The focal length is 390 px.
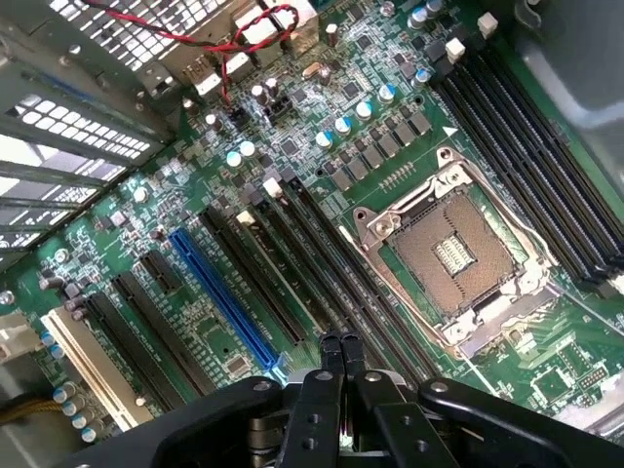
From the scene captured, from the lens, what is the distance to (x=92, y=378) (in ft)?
0.670

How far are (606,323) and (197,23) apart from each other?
259 mm

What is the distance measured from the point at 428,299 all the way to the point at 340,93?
12.3 centimetres

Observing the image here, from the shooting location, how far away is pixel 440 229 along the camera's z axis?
0.677 feet

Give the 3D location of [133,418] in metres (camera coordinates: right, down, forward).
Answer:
(-0.096, 0.097, 0.204)

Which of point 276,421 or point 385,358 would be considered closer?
point 276,421

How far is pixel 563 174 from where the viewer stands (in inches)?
8.08

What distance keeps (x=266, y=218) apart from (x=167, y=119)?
0.260ft

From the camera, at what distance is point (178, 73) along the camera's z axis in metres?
0.194

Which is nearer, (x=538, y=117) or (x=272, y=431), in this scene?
(x=272, y=431)

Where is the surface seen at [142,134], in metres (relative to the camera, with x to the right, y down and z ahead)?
(-0.082, -0.051, 0.185)

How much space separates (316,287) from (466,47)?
0.145 metres

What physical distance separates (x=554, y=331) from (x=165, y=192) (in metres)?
0.228

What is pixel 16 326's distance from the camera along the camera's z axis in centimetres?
21.0

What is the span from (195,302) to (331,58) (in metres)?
0.154

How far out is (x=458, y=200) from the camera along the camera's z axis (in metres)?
0.206

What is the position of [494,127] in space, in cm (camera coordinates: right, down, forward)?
(9.7, -5.9, 20.1)

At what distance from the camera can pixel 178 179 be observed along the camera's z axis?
21.4 centimetres

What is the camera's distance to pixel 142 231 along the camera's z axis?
8.50 inches

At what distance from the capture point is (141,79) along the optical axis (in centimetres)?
18.2
